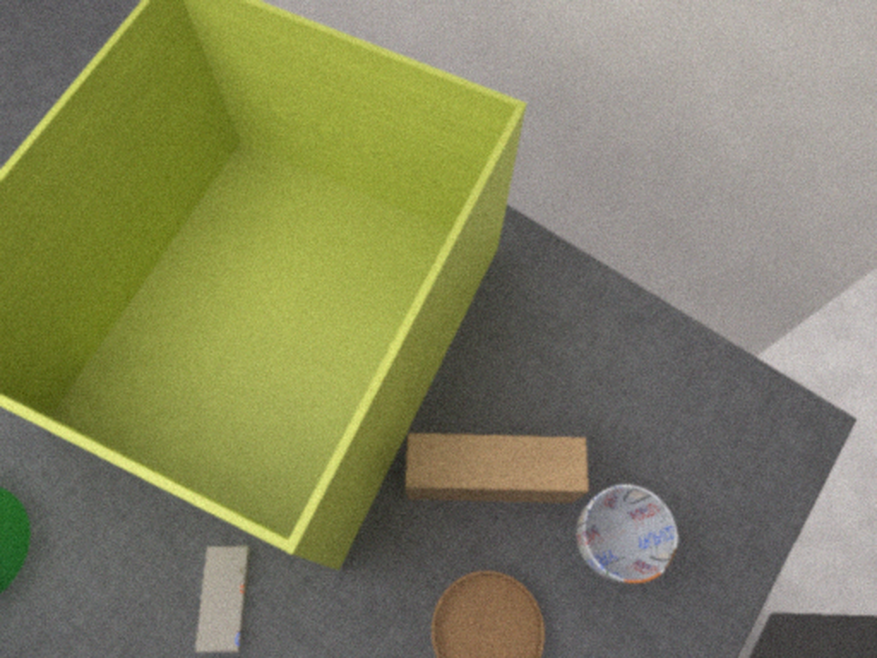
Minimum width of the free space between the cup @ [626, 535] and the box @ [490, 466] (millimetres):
6
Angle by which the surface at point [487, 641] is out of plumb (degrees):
90
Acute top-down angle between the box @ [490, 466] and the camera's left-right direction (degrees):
1
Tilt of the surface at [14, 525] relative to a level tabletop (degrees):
90
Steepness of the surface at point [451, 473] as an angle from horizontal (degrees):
0
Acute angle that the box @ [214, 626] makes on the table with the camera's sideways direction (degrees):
90
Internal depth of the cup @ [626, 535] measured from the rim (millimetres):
56
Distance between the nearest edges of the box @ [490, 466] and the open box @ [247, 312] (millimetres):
9
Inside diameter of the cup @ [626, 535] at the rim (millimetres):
63
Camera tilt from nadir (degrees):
21
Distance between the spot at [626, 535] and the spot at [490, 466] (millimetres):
132
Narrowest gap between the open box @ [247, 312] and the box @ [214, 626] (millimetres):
14
